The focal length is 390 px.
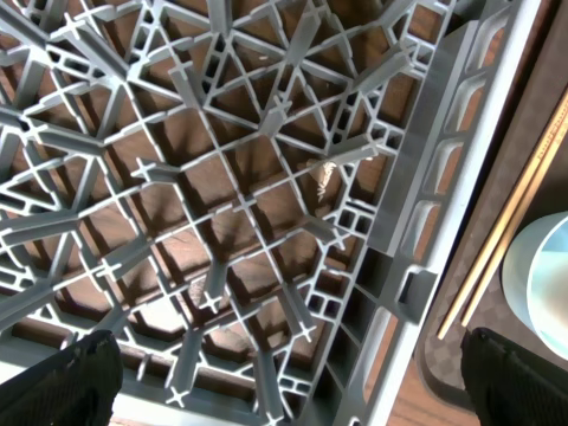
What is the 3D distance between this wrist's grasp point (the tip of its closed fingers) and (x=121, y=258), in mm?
150

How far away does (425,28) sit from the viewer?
0.294 metres

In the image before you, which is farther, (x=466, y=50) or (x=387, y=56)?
(x=466, y=50)

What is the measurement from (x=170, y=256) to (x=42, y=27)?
177 millimetres

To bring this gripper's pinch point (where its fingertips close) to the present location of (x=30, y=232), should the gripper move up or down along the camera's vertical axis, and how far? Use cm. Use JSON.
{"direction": "up", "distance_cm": 2.3}

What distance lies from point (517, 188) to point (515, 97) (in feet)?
0.246

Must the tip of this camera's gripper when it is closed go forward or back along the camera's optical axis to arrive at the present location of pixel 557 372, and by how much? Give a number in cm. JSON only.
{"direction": "back", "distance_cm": 2.7}

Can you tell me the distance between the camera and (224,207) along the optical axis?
28.1 cm

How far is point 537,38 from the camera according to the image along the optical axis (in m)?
0.310

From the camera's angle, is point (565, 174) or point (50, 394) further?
point (565, 174)

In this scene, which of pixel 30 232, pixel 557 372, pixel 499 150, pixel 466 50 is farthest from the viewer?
pixel 499 150

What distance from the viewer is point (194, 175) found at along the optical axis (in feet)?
0.939

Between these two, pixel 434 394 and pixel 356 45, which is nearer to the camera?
pixel 356 45

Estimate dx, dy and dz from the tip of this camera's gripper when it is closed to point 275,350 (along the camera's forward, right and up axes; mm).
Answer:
(198, -7, -71)

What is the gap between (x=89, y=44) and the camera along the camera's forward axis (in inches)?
7.79

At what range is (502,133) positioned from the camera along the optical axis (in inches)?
12.27

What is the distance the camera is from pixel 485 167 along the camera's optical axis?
1.022 ft

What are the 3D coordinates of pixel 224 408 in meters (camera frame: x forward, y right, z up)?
(0.287, -0.045, -0.147)

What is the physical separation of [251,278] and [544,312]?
212 mm

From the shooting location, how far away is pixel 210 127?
0.905 ft

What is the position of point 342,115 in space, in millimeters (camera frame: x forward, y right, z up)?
(288, 44, 73)

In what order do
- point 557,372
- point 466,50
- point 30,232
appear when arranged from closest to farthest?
point 557,372
point 30,232
point 466,50

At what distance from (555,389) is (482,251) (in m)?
0.279

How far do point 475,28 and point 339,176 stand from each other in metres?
0.134

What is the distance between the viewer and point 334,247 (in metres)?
0.300

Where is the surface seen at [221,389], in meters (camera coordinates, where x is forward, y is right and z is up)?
(0.301, -0.049, -0.139)

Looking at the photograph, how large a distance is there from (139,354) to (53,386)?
238 mm
